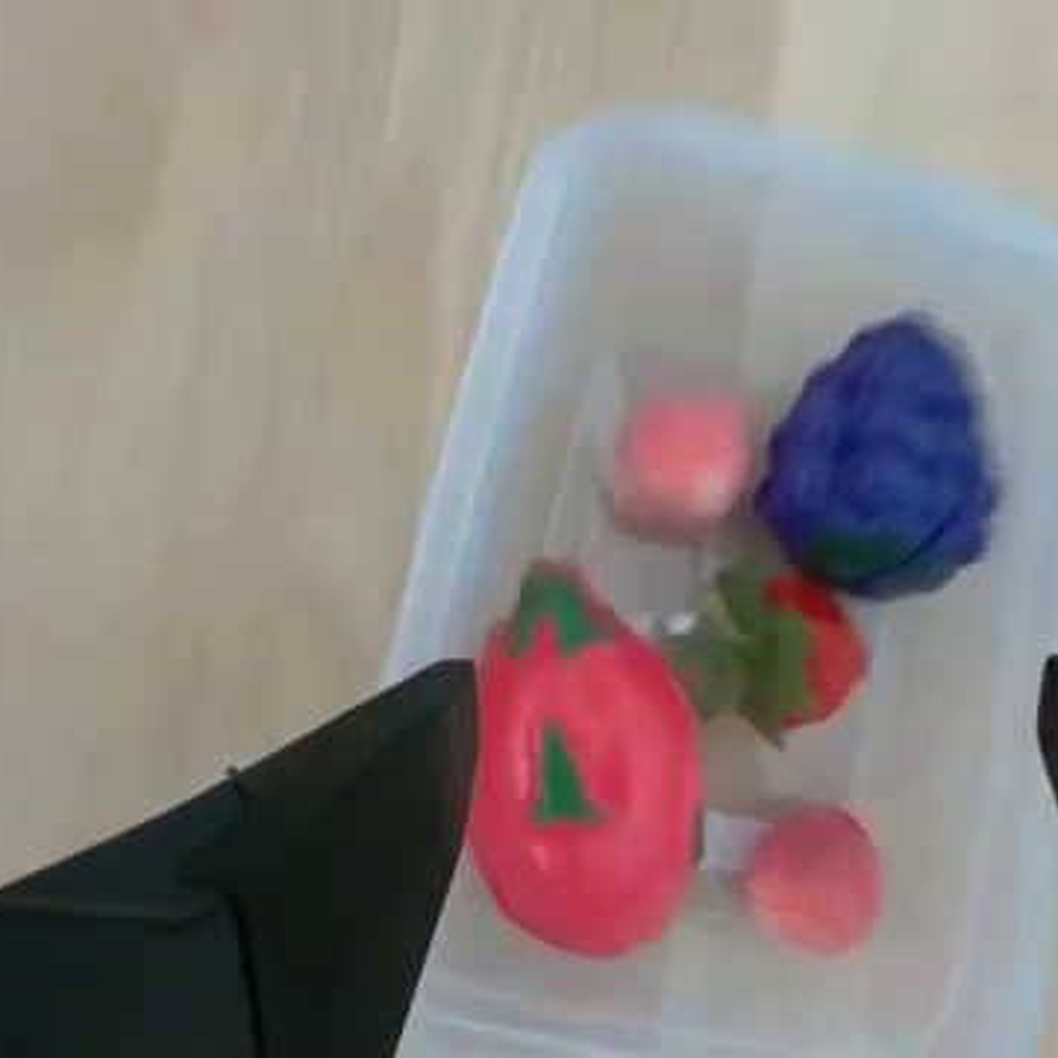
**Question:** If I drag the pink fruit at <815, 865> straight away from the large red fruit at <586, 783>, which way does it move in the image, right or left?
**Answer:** right

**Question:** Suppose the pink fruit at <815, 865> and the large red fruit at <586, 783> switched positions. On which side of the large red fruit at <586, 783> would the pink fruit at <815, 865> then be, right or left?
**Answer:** left

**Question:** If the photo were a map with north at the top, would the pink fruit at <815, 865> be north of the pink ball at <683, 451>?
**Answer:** no

